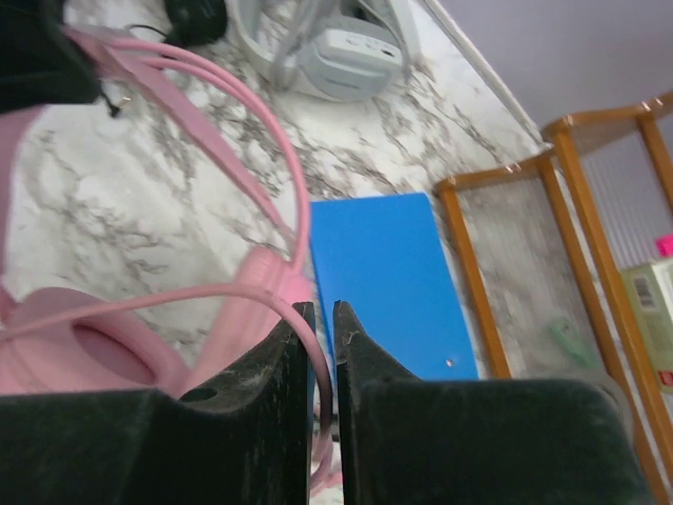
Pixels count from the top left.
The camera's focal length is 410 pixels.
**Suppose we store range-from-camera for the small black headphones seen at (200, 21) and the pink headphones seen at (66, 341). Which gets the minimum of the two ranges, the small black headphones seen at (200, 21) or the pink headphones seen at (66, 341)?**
The pink headphones.

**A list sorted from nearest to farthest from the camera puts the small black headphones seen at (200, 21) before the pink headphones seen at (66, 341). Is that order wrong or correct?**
Wrong.

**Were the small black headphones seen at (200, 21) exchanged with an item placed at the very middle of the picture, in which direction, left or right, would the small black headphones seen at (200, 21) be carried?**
Right.

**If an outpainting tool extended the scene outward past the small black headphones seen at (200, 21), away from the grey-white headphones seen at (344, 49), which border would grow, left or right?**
Left.

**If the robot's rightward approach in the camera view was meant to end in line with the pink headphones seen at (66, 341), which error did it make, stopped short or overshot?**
Overshot.

